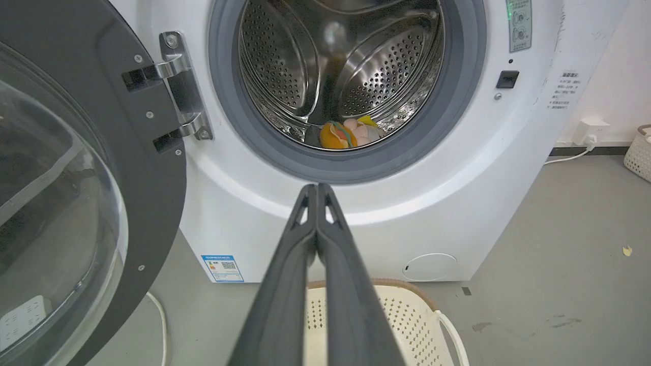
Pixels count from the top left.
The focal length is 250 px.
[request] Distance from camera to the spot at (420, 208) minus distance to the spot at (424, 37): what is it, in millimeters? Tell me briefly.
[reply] About -181 mm.
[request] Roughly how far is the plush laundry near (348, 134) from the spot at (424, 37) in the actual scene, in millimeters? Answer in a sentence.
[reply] They're about 316 mm apart.
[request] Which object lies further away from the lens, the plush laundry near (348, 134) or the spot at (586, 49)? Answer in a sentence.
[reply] It's the plush laundry near (348, 134).
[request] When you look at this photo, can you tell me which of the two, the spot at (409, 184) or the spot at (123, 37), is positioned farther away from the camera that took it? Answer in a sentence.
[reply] The spot at (409, 184) is further away.
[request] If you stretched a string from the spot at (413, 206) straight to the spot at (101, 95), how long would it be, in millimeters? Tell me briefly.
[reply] Best guess: 438 mm.
